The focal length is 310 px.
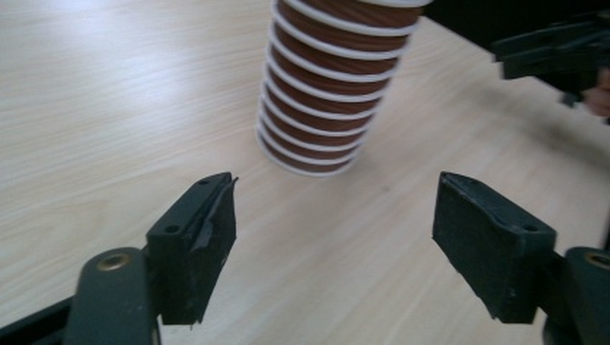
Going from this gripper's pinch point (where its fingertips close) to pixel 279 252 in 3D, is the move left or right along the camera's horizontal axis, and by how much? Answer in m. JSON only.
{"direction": "left", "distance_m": 0.026}

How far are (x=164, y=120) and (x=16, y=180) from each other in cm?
10.1

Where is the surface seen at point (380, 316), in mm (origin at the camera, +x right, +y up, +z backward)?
(45, -86, -185)

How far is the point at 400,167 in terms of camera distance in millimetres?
275

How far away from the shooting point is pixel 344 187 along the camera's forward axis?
0.808 ft

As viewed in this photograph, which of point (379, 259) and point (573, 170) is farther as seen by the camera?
point (573, 170)

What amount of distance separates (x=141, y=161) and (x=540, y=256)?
23.0cm

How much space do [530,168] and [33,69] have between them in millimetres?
468

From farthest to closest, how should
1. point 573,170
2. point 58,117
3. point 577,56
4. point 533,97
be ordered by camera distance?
point 533,97
point 573,170
point 577,56
point 58,117

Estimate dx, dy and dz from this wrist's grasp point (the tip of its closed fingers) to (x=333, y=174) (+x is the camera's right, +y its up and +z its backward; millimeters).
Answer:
(13, 6, -137)

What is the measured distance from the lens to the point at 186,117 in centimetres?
26.2

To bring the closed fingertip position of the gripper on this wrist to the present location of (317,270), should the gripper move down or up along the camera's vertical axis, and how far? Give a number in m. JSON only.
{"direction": "down", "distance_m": 0.054}

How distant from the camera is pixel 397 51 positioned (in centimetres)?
18.2

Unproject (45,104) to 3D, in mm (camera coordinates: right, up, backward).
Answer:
(-201, 53, -239)

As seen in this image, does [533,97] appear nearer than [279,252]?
No

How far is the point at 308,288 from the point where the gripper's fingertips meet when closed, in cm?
9.7

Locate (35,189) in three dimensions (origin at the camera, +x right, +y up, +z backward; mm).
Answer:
(-168, -10, -192)

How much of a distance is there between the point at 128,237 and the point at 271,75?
13.4 cm

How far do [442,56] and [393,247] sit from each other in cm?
34.9

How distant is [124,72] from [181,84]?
0.170 feet

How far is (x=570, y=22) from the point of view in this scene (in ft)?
1.074

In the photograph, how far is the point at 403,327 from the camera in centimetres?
18.4

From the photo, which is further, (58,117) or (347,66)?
(58,117)

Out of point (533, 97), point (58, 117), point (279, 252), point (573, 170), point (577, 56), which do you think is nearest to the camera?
point (279, 252)

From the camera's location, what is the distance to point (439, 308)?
19.6 cm

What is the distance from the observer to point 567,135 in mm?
377

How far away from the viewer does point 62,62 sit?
274mm
